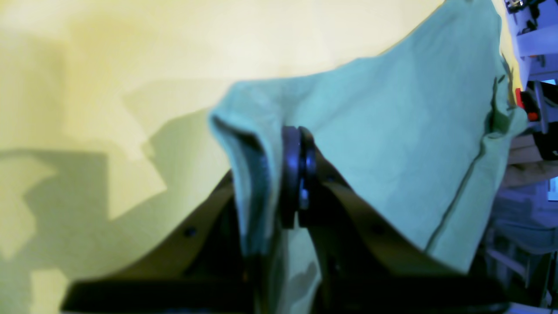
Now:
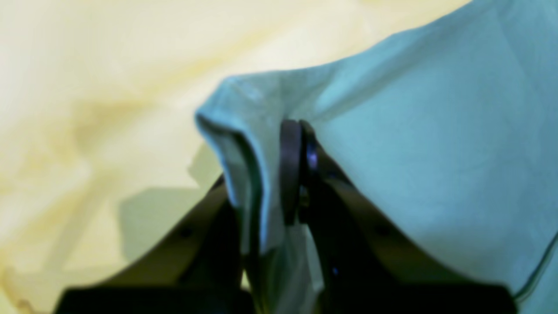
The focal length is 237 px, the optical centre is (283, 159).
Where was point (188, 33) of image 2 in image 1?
out of view
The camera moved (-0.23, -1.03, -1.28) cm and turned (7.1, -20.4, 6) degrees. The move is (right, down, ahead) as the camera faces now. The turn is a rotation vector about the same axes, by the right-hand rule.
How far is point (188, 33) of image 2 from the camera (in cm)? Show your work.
Match in image 1: out of view, so can't triangulate
Depth ≈ 13.3 cm
